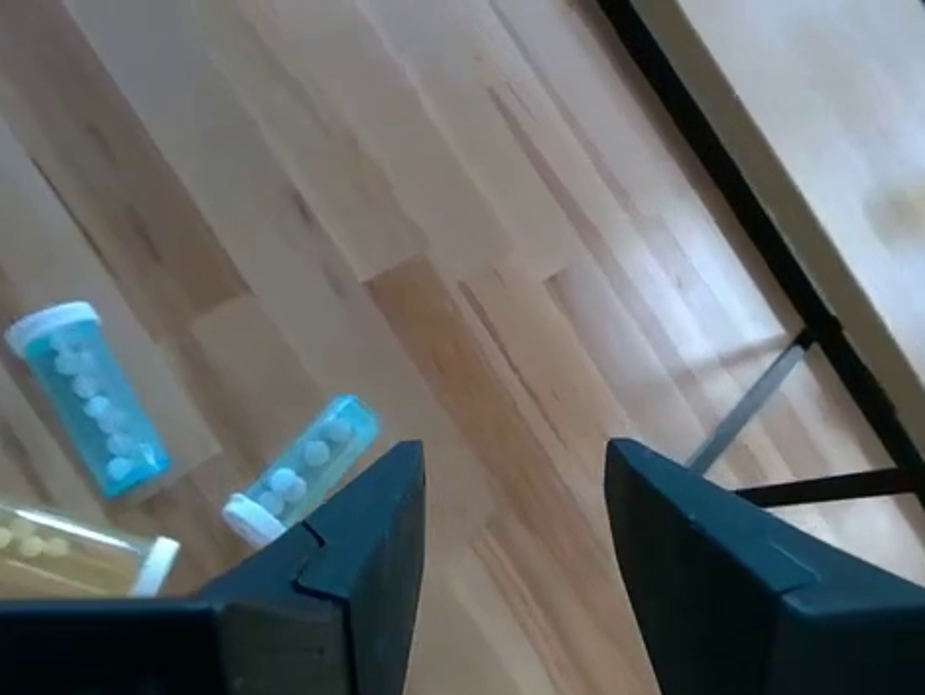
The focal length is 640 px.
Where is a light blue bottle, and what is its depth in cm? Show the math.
Pixel: (56, 337)
Edge pixels: (41, 311), (148, 478)
Size in the image = √((148 - 41)² + (478 - 311)²) = 198 px
Actual size ≈ 6.5 cm
Distance = focal length · actual size / size in the image = 640 · 6.5 / 198 = 21.0 cm
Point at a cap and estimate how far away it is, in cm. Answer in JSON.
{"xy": [248, 518], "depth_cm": 21.8}
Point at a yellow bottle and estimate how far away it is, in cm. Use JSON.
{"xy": [61, 558], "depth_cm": 20.4}
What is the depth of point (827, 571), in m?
0.06
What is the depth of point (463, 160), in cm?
33.7
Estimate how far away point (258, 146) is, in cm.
28.2
